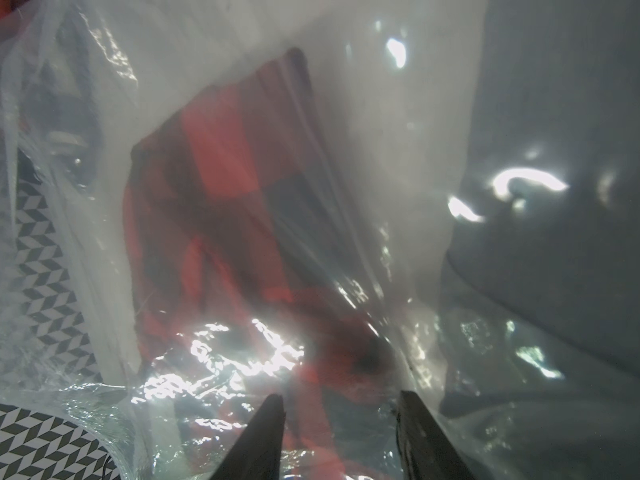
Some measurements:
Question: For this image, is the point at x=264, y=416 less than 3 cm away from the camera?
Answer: Nope

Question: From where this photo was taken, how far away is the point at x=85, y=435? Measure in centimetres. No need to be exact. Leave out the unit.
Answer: 53

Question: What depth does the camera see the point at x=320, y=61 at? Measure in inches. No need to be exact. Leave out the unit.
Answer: 4

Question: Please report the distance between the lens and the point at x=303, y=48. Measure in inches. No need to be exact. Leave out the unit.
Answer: 4

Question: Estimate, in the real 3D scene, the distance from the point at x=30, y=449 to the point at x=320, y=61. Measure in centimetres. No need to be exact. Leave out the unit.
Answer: 78

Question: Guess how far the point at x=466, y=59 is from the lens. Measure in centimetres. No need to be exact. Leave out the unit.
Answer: 8

